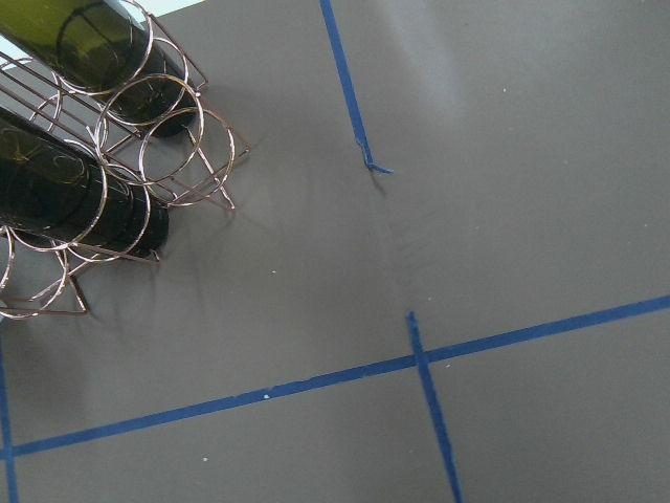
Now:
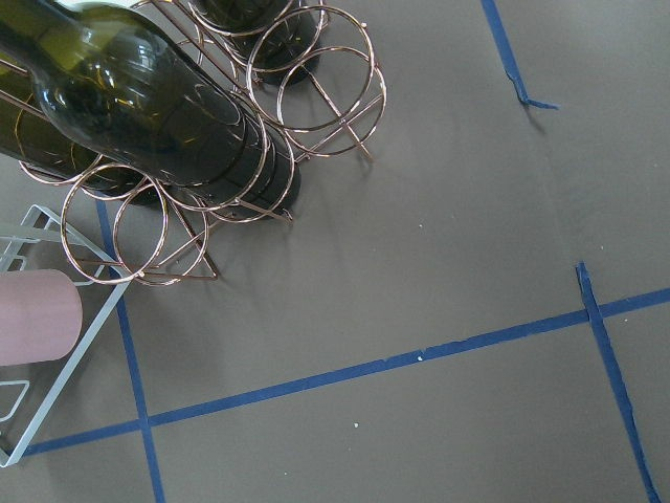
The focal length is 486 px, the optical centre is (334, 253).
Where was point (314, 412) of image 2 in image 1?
[167, 446]
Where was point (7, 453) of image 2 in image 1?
out of view
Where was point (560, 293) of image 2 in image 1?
[392, 339]
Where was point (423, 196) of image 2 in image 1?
[279, 245]
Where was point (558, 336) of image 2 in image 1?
[388, 379]
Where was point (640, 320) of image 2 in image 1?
[459, 366]
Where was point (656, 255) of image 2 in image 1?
[475, 307]
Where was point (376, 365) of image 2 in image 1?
[227, 401]
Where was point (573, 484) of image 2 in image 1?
out of view
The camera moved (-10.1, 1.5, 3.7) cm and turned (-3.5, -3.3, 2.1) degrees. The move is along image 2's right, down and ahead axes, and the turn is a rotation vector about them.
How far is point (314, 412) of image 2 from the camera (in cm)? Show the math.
Same point in image 1: (167, 446)
Lens distortion: small
Without the rotation = (167, 446) rotated by (3.5, 3.3, -2.1) degrees = (207, 415)
Disparity in x = 207 - 314 = -107 px
Pixels from centre = 207 - 334 = -127 px
Depth = (focal length * move right - pixels from centre * move ahead) / disparity = (486 * (-10.1) - (-127) * 3.7) / (-107) = (-4908.6 - (-469.9)) / (-107) = -4438.7 / (-107) = 41.5 cm
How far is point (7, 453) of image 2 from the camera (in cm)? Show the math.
Same point in image 1: out of view, so can't triangulate
Depth ≈ 48.6 cm
